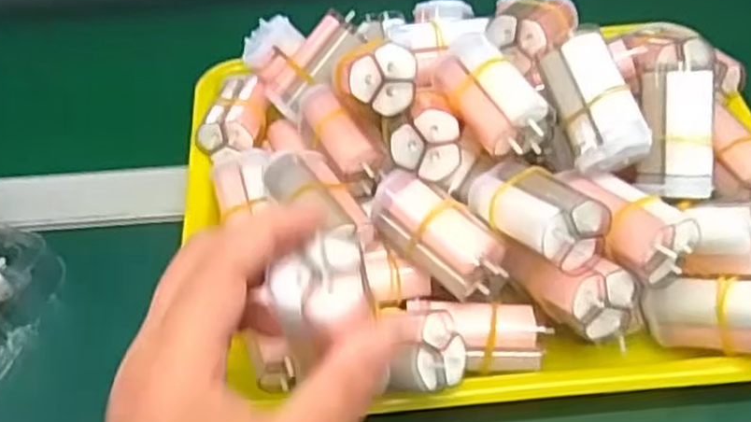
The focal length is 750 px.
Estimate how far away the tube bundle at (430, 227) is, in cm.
35.5
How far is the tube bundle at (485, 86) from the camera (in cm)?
36.9
